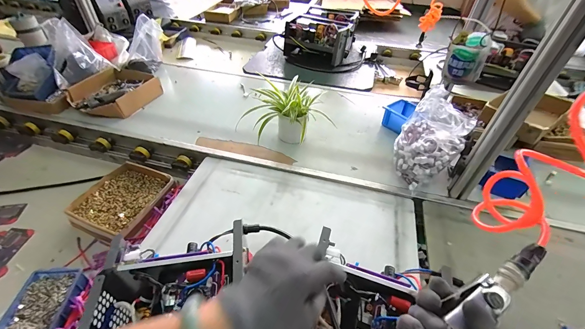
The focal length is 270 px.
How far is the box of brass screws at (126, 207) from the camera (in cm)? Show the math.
Endpoints: (152, 169), (88, 234)
True size ≈ 25.5 cm
Size in the image = √((152 - 88)² + (234 - 169)²) = 91 px
Depth = focal length · true size / size in the image = 270 · 25.5 / 91 = 75.7 cm
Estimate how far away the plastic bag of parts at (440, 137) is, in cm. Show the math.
Endpoints: (405, 182), (474, 117)
True size ≈ 25.2 cm
Size in the image = √((474 - 405)² + (182 - 117)²) = 95 px
Depth = focal length · true size / size in the image = 270 · 25.2 / 95 = 71.6 cm
